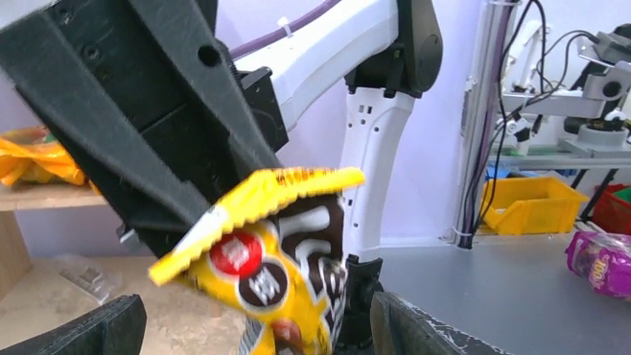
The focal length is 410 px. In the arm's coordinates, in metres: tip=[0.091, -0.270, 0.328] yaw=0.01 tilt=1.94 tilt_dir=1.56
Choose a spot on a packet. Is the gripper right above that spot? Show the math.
Packet: pixel (257, 254)
Going straight down, the gripper lands at: (257, 303)
Offset right in the picture ≈ 0.005 m
Offset up in the picture ≈ -0.040 m, ignoring height (the point only appears above the landing spot because of the viewpoint)
Picture right, in the arm's axes = (cos(yaw), sin(yaw)) = (cos(0.01), sin(0.01)) = (1.000, 0.010)
Picture up, in the arm's axes = (-sin(yaw), cos(yaw)) = (-0.010, 1.000)
Move = offset right × picture right + offset up × picture up = 0.005 × (1.000, 0.010) + (-0.040) × (-0.010, 1.000) = (0.005, -0.040) m
Goal = tip + move = (0.091, -0.270) + (0.005, -0.040) = (0.096, -0.310) m
Distance to move = √(0.005² + (-0.040)²) = 0.040 m
Lined up (within 0.02 m)? 0.040 ≥ 0.02, so no
